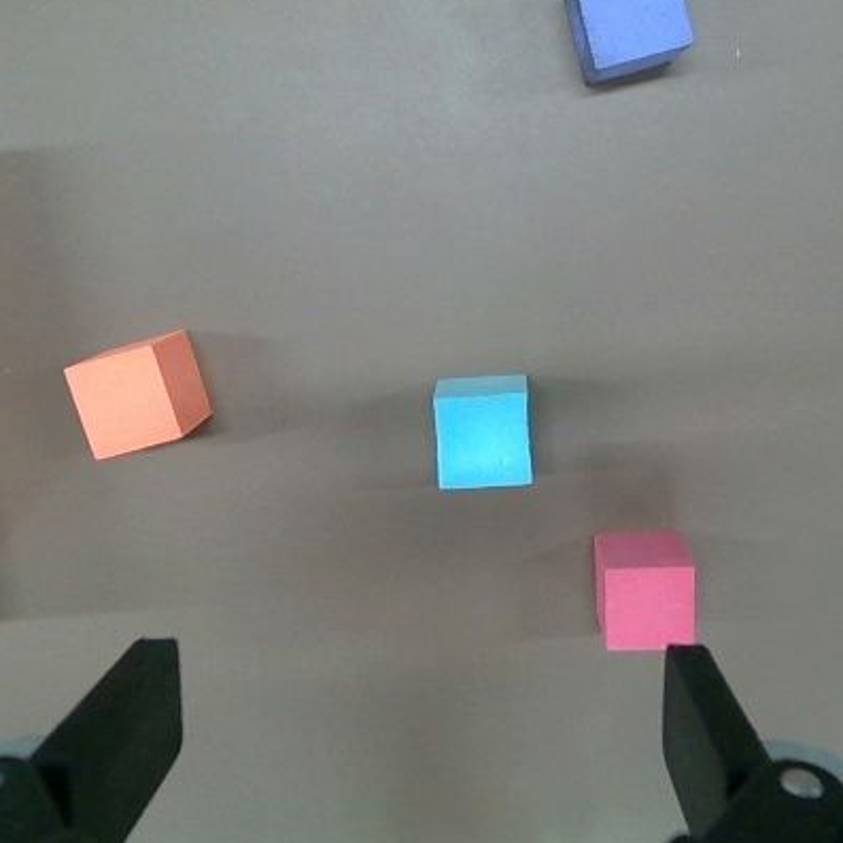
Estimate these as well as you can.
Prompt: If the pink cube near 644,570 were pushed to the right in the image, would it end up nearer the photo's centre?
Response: no

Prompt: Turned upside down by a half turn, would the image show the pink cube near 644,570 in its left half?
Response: yes

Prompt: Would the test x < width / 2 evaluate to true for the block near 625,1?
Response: no

